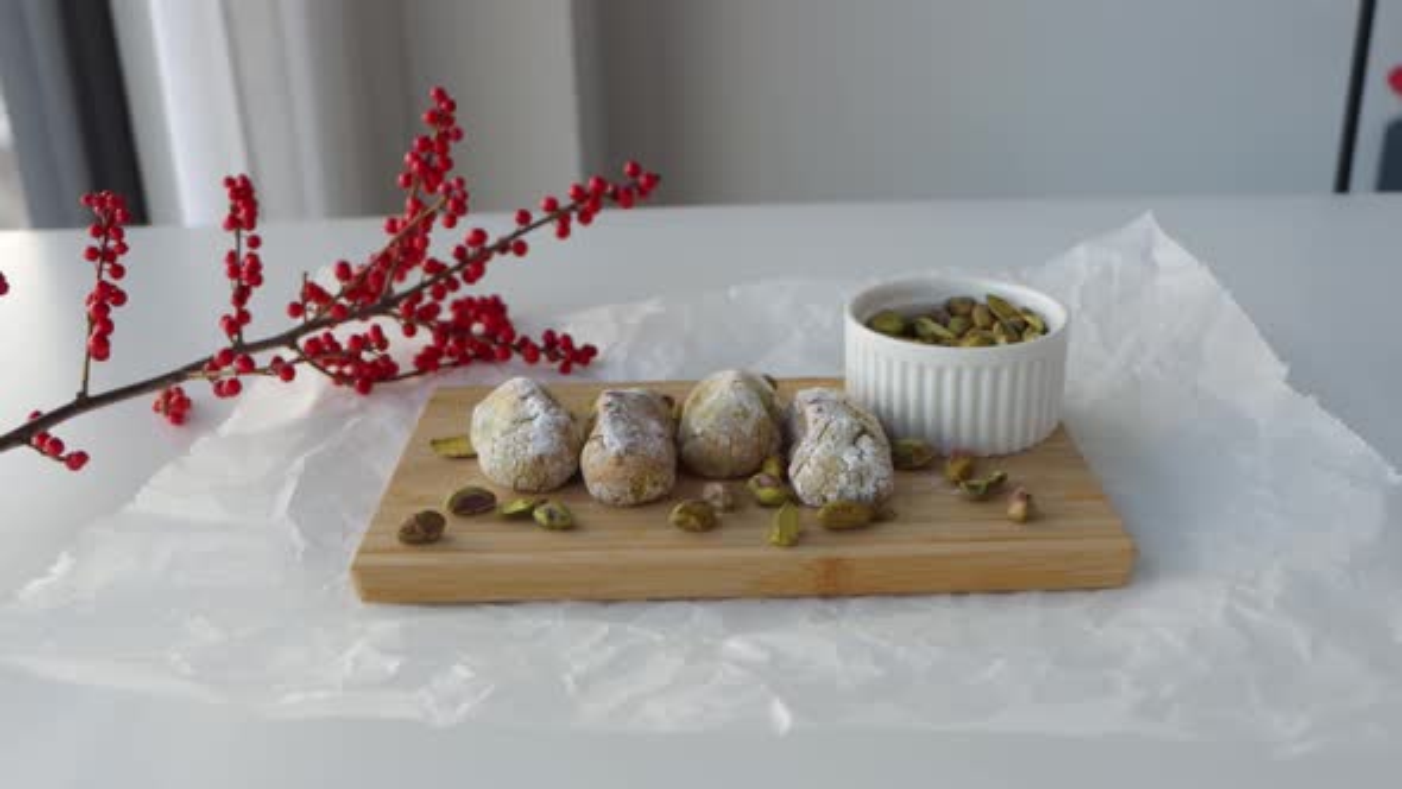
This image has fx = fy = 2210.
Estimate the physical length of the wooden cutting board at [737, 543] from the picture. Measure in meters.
The maximum extent of the wooden cutting board at [737, 543] is roughly 0.276m.
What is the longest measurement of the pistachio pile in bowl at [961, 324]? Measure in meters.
The maximum extent of the pistachio pile in bowl at [961, 324] is roughly 0.073m.
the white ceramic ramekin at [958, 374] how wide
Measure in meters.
The true width of the white ceramic ramekin at [958, 374] is 0.087m.
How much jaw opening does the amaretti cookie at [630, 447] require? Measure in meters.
The true width of the amaretti cookie at [630, 447] is 0.034m.
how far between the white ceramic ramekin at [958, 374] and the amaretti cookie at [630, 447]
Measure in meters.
Measured in 3D, the distance from the white ceramic ramekin at [958, 374] to the amaretti cookie at [630, 447] is 0.138m.
